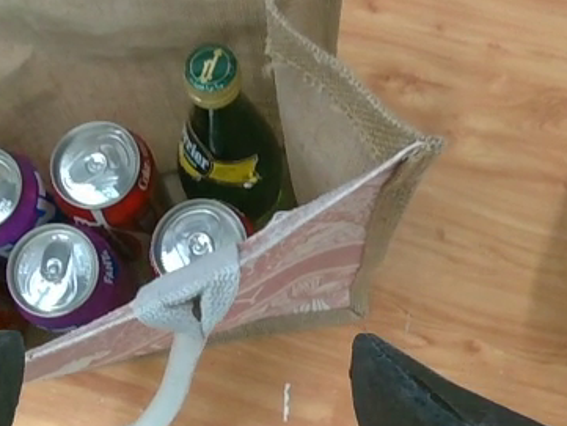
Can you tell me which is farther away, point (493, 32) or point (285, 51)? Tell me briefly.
It's point (493, 32).

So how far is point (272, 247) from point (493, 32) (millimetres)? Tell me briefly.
It's about 382 mm.

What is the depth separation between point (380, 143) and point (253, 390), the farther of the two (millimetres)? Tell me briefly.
It's 210 mm farther away.

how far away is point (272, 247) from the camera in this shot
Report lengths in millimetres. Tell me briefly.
I'd estimate 201 mm.

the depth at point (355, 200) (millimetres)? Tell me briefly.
Close to 230 mm.

